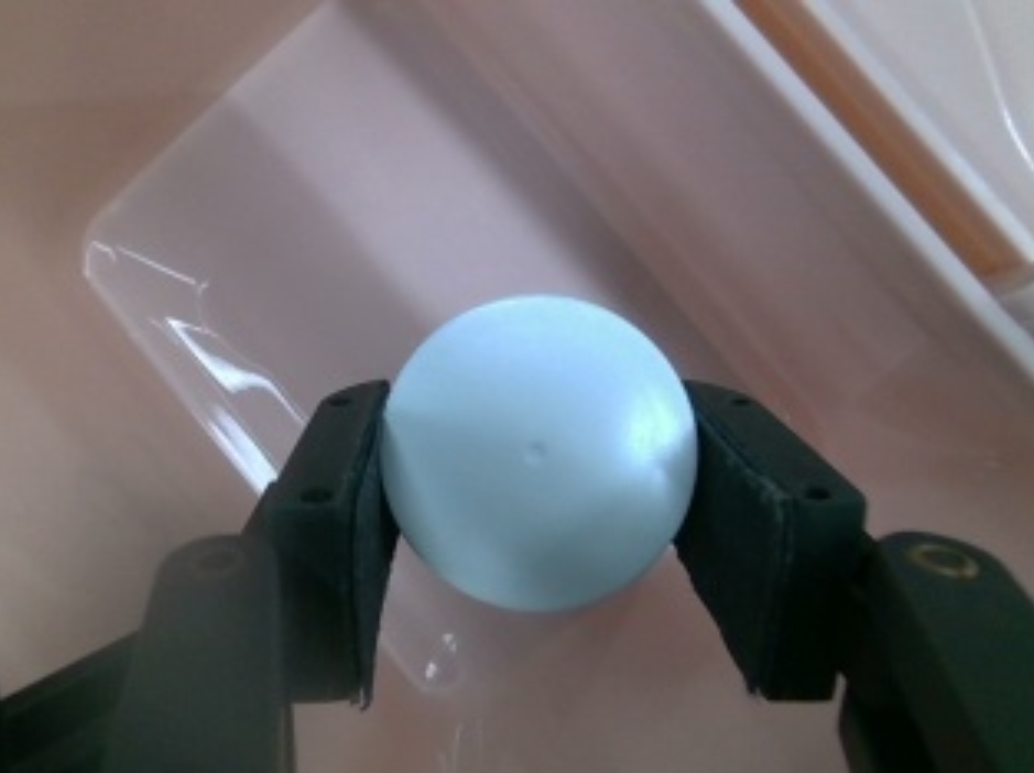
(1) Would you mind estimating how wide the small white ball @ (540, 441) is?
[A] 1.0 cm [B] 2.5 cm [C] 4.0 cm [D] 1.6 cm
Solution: C
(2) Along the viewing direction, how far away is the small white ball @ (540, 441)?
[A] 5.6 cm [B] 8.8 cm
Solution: B
